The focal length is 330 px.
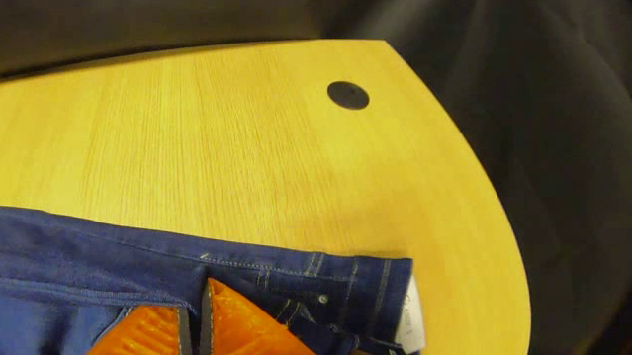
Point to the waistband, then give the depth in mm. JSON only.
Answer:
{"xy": [359, 289], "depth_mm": 242}

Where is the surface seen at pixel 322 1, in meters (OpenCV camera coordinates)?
(0.034, -0.288, 0.409)

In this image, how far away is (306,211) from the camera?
287 millimetres

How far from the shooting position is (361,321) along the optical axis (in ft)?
0.742

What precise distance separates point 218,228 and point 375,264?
0.139 meters

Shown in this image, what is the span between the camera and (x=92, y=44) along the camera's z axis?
0.301 meters

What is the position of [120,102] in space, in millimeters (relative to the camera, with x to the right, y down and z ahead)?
(-229, -102, 314)

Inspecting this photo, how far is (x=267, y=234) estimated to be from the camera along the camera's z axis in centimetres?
26.4

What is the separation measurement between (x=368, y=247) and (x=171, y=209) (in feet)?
0.591

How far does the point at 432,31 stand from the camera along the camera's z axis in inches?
21.97

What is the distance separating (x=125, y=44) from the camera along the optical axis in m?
0.330

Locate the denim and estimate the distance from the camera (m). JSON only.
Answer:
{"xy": [4, 279], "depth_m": 0.146}

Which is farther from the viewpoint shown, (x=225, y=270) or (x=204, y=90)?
(x=204, y=90)

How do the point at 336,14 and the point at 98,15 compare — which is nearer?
the point at 98,15

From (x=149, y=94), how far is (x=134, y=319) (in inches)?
12.87

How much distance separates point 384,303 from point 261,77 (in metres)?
0.329

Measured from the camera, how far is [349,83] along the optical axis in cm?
42.2

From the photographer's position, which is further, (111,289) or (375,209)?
(375,209)

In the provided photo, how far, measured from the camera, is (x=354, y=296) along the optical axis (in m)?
0.238
